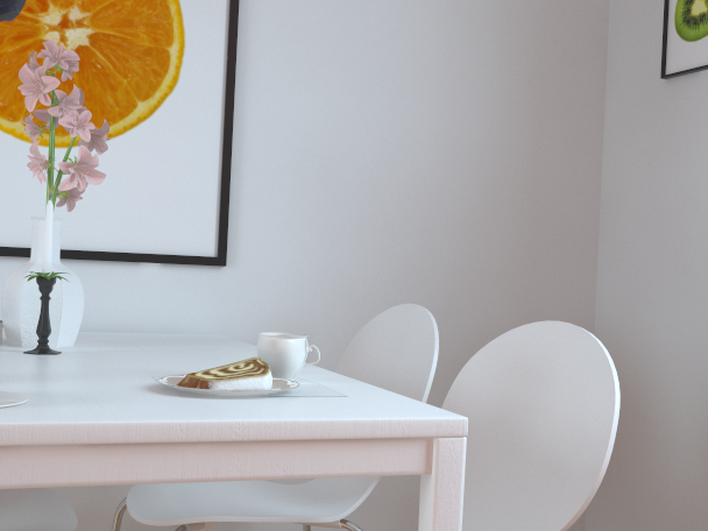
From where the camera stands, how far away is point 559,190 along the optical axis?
9.16ft

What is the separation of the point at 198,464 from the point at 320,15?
1.63m

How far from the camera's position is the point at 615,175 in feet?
9.11

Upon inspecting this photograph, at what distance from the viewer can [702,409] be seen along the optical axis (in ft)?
7.89

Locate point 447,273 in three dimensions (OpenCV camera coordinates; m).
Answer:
(0.24, 0.02, 2.68)

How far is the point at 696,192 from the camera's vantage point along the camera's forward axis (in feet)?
8.07

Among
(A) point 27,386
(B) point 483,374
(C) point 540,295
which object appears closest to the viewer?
(A) point 27,386

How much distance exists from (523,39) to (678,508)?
4.15 ft

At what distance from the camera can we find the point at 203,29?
243cm

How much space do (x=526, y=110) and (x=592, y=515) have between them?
1117mm

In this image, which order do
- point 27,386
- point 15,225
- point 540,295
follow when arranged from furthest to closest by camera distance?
point 540,295, point 15,225, point 27,386

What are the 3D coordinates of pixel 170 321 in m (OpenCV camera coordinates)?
(-0.43, 0.13, 2.43)

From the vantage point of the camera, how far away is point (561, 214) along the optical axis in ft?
9.17

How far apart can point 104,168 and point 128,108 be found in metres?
0.15

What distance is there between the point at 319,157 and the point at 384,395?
121cm

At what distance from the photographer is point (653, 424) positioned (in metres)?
2.57

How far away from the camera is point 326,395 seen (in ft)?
4.59

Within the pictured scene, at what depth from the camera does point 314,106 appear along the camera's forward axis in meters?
2.54

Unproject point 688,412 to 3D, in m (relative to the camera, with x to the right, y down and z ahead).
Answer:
(0.80, 0.35, 2.45)

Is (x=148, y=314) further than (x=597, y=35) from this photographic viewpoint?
No

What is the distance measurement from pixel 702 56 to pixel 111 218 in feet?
4.74

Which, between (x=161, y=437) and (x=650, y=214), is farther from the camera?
(x=650, y=214)

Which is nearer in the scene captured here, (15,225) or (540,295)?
(15,225)
